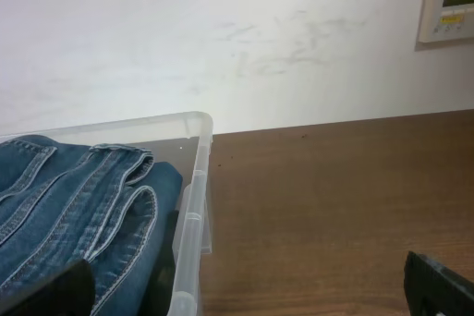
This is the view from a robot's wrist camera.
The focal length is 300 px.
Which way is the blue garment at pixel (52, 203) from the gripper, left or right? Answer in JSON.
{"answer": "left"}

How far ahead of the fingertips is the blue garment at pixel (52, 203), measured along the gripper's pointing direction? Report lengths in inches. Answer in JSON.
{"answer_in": 5.3}

